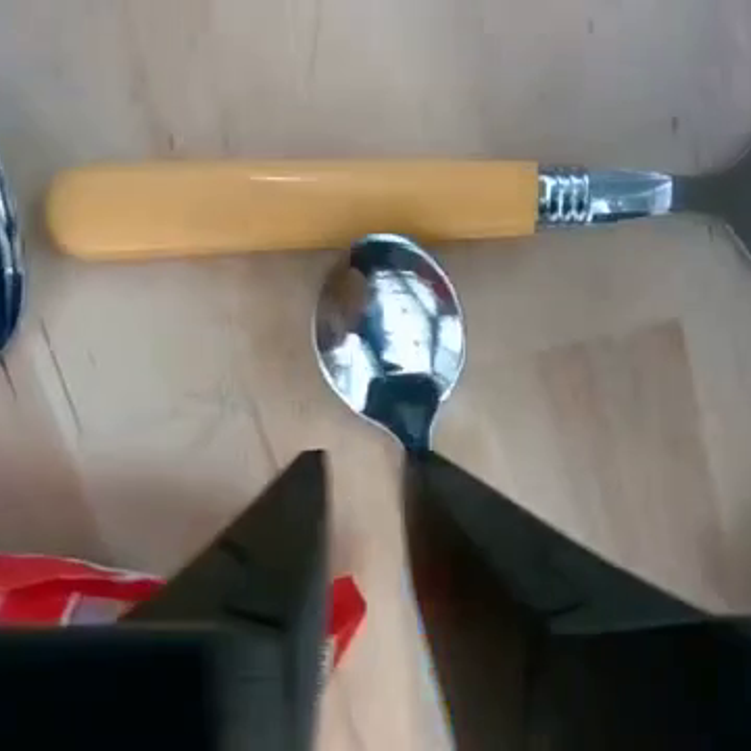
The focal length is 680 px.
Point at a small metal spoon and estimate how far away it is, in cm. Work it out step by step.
Location: (384, 336)
Edge pixels: (354, 410), (426, 255)
Span in the image = sqrt((426 - 354)**2 + (410 - 255)**2) = 171 px
True span ~ 3.1 cm
Distance = focal length * true span / span in the image = 680 * 3.1 / 171 = 12.3 cm
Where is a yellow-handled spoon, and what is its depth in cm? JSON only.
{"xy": [299, 207], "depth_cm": 13.0}
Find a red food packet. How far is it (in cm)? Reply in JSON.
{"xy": [69, 585], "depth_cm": 14.1}
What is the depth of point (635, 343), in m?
0.133
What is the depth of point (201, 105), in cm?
13.3
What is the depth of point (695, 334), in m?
0.131
